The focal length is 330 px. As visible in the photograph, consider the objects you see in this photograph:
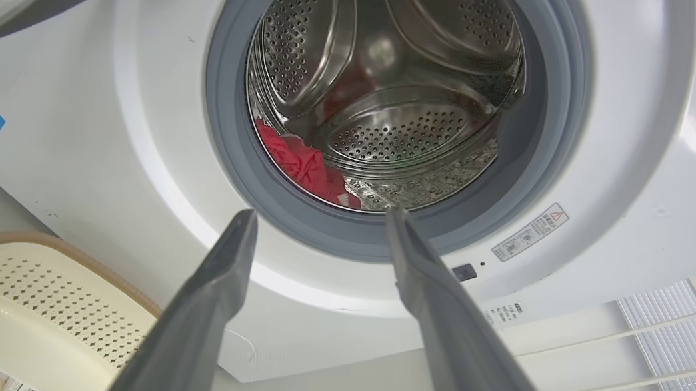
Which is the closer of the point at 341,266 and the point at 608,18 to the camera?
the point at 608,18

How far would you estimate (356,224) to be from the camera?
0.440 m

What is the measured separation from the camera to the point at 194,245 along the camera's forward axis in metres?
0.403

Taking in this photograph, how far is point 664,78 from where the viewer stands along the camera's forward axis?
0.858 ft

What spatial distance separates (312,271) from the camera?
43.3 centimetres

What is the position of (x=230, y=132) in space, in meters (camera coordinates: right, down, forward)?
(-0.123, -0.066, 0.336)

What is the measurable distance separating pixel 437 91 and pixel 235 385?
27.65 inches

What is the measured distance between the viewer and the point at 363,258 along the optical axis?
0.404 m

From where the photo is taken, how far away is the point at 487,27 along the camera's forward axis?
0.592m

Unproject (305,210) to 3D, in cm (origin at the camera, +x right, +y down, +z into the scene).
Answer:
(-5.5, 2.0, 41.8)

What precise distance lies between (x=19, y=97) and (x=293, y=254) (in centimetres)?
34.6

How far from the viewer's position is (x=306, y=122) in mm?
743

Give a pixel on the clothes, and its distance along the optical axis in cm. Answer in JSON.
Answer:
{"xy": [304, 164], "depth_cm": 52.8}

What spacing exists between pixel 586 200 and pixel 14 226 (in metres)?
0.699

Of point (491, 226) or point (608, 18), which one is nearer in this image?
point (608, 18)

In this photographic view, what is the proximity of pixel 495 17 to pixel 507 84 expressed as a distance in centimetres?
12.7

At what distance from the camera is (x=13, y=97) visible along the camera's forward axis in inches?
12.53
